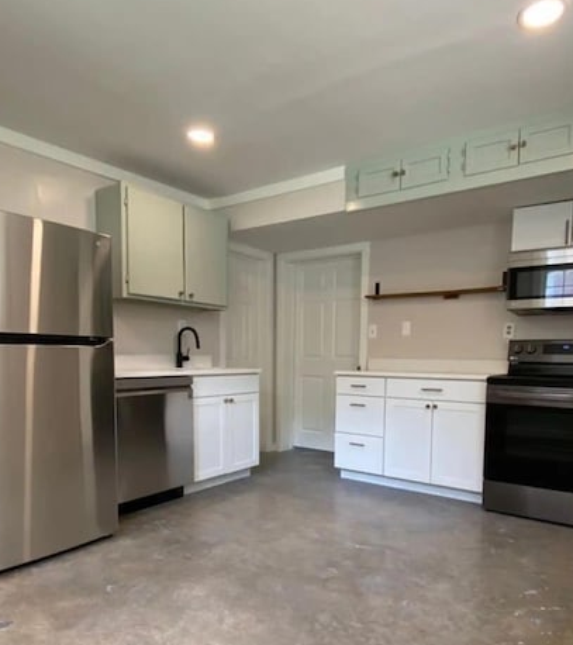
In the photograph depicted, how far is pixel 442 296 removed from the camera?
410 centimetres

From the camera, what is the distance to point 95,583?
6.94 ft

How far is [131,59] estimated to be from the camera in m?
2.50

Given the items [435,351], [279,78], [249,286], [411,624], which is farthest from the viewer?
[249,286]

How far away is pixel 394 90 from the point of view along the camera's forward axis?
2.68 m

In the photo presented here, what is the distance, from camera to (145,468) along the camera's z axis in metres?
3.14

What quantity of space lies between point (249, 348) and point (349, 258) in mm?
1320

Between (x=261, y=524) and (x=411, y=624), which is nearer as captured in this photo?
(x=411, y=624)

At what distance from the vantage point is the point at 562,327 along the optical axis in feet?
11.3

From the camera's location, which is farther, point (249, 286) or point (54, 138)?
point (249, 286)

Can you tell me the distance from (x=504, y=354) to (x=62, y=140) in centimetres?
338

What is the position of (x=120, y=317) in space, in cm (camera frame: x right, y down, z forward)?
(-123, -1, 386)

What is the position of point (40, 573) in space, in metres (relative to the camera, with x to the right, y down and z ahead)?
(-1.13, 1.16, 2.22)

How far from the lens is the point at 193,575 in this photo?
2.19 m

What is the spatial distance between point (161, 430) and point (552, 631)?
8.04 ft

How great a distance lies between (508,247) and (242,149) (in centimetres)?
207

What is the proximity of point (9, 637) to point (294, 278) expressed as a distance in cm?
409

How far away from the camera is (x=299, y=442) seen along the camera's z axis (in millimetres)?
5273

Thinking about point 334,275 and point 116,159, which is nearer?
point 116,159

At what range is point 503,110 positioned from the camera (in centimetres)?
284

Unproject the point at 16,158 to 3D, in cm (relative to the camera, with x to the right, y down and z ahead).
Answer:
(-165, -98, 336)

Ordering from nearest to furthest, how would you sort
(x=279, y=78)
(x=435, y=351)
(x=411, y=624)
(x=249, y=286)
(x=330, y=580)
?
(x=411, y=624)
(x=330, y=580)
(x=279, y=78)
(x=435, y=351)
(x=249, y=286)

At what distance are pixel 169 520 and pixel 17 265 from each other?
1644mm
